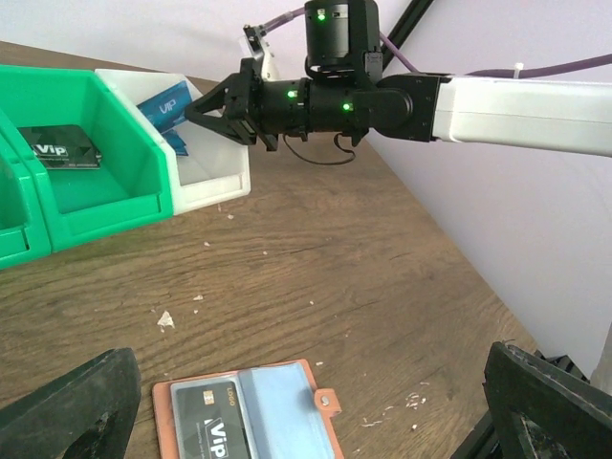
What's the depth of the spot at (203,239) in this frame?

17.3 inches

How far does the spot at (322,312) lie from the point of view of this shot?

18.2 inches

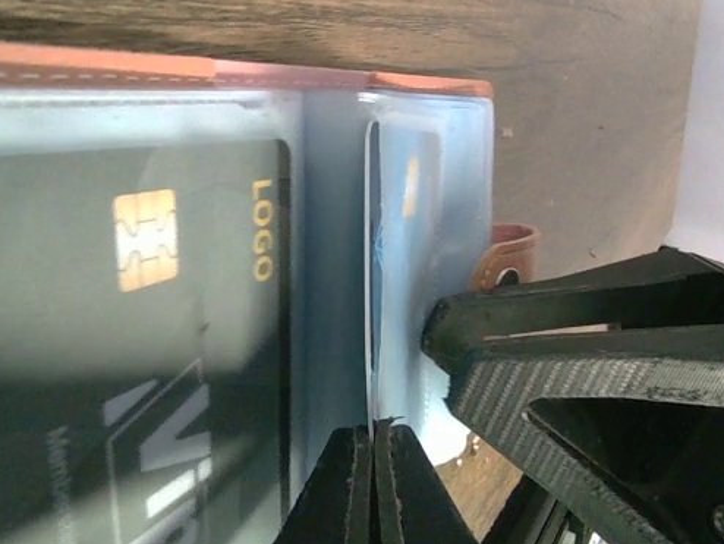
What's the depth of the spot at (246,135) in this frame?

3.1 inches

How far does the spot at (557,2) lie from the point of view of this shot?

7.9 inches

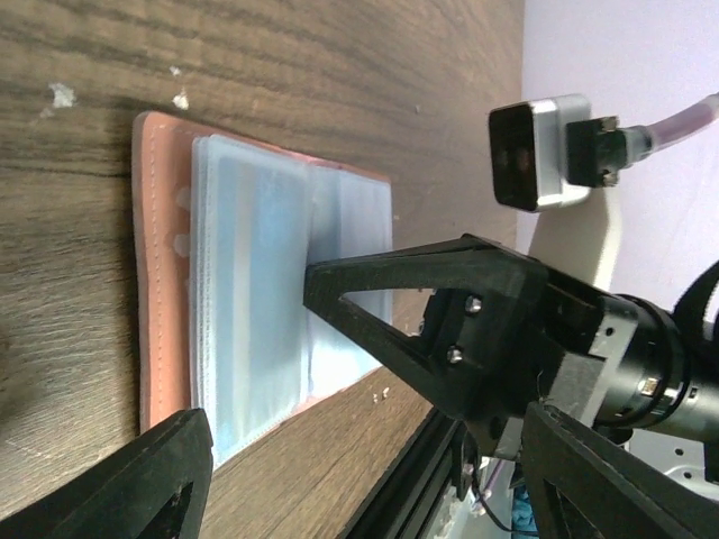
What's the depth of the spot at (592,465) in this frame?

2.8 inches

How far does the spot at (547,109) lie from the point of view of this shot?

6.2 inches

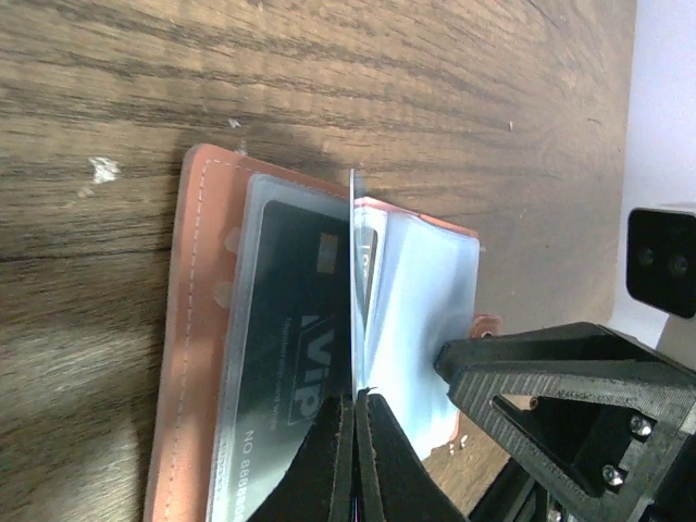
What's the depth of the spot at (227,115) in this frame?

4.1 inches

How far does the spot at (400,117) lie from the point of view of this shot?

6.3 inches

